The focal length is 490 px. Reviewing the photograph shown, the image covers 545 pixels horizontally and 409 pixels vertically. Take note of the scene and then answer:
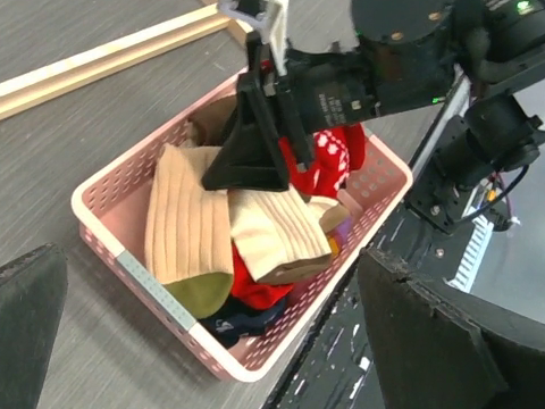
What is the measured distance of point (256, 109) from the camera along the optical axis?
13.81 inches

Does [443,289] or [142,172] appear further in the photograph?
[142,172]

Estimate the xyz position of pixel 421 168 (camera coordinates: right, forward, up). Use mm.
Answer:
(191, 659, 47)

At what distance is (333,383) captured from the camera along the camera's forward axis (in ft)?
1.59

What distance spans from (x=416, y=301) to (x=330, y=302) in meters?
0.43

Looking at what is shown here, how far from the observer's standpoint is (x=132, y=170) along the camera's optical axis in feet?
1.46

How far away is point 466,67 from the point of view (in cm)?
34.9

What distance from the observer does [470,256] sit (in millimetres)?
626

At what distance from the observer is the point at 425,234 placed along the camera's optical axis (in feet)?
2.02

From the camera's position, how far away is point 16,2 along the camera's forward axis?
53.6 cm

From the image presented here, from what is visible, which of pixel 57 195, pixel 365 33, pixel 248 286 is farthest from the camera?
pixel 57 195

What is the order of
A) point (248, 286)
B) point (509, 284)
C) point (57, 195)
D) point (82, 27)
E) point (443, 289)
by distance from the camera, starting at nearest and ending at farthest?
point (443, 289) → point (248, 286) → point (57, 195) → point (82, 27) → point (509, 284)

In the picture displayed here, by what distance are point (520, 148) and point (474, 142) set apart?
0.06 metres

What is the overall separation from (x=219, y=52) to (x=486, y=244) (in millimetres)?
417

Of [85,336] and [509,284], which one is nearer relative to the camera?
[85,336]

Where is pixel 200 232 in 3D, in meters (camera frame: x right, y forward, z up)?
(-0.061, 0.408, -0.023)

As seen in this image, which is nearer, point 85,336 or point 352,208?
point 85,336

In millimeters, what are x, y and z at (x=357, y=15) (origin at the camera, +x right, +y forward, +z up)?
(49, 292, 111)

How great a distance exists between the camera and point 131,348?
0.42 m

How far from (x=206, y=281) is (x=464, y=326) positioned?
32.8 centimetres

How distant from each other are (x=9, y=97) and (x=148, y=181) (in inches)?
6.18

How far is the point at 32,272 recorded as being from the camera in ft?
0.38

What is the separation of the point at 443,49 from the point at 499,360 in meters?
0.27
